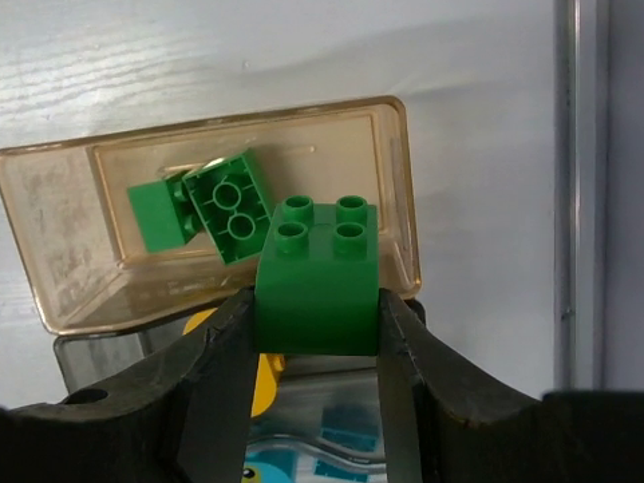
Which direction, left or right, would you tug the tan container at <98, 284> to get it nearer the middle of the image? right
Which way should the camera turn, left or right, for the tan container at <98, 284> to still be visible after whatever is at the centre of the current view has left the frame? left
